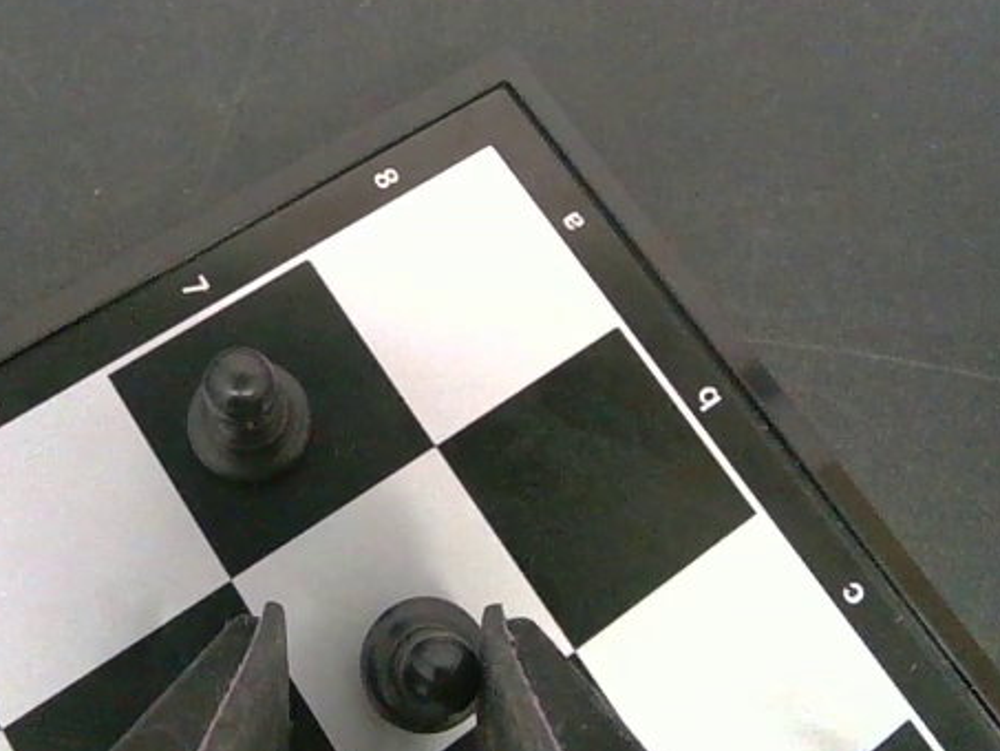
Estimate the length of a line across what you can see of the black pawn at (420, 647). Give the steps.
True size ≈ 1.6 cm
Edge pixels: (420, 597), (420, 734)
Size in pixels = 734 − 597 = 137 px
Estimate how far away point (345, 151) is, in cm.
12.8
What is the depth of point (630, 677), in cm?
10.9
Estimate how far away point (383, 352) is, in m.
0.12
